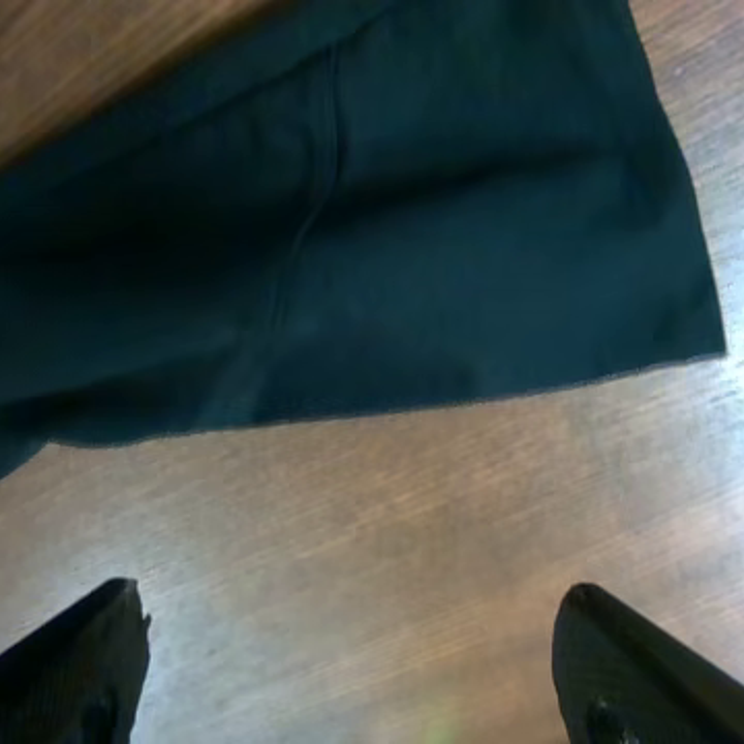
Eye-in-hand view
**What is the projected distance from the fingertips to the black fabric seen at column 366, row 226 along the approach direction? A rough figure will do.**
The black fabric seen at column 366, row 226 is 11 centimeters ahead.

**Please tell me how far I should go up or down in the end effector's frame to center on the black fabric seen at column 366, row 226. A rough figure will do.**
It's 3 centimeters up.

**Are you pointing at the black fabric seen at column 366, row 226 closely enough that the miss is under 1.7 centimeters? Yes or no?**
no

